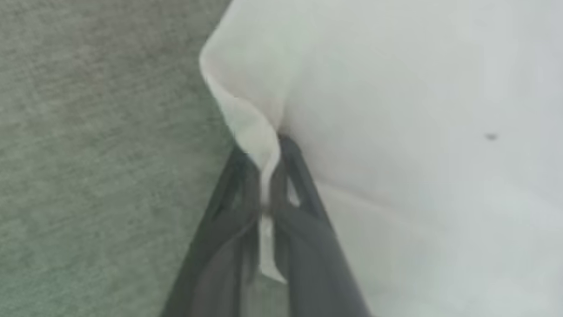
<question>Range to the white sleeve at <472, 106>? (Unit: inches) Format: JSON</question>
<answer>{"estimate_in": 3.9}</answer>
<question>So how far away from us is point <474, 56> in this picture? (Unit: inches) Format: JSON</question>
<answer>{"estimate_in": 3.8}</answer>
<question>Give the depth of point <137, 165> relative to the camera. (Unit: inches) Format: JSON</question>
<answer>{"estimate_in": 3.4}</answer>
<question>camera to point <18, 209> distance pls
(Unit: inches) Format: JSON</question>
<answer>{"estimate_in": 3.3}</answer>
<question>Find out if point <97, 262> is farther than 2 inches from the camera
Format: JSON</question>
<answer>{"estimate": true}</answer>
